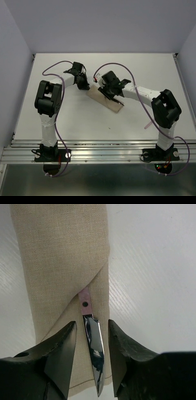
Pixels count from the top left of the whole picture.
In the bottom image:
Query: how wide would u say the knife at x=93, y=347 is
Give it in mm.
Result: 18
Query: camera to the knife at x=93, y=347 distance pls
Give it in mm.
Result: 195
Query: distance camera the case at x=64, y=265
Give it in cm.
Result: 15.8
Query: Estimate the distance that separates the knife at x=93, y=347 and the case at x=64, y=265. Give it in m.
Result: 0.102
